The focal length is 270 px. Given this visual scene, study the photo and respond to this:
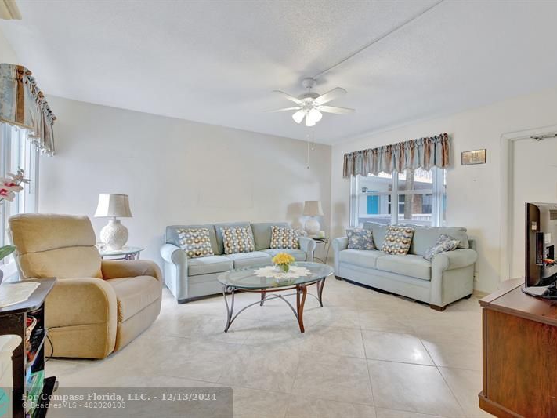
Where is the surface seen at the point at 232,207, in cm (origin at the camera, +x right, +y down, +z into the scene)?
(-75, -2, 452)

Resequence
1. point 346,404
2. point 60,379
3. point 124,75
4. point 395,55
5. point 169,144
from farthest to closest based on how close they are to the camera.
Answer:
point 169,144 > point 124,75 > point 395,55 > point 60,379 > point 346,404

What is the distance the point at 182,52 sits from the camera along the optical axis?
2.29 metres

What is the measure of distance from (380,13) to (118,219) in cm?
334

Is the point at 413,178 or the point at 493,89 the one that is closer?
the point at 493,89

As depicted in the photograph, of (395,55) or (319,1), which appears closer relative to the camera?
(319,1)

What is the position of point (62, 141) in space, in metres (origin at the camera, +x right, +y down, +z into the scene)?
(-2.56, -0.80, 3.37)

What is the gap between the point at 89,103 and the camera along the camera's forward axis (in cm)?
351

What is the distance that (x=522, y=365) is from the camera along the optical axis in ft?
4.28

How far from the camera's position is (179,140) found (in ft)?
13.4

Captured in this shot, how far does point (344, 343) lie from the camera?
221 centimetres

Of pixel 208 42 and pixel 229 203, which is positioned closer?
pixel 208 42

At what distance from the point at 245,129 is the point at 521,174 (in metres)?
3.83

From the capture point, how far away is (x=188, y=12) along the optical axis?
183 cm

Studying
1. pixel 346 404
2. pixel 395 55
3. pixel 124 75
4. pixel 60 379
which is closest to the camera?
pixel 346 404

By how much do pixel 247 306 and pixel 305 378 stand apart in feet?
3.78

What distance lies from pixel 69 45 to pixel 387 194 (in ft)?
14.6

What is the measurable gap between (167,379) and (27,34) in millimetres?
2690

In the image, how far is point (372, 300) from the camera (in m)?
3.24

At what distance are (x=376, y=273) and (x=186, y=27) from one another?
3.30 m

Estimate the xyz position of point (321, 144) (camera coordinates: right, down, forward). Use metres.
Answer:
(0.88, -1.30, 5.48)

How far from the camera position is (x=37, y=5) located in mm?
1835

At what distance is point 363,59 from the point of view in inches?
90.9
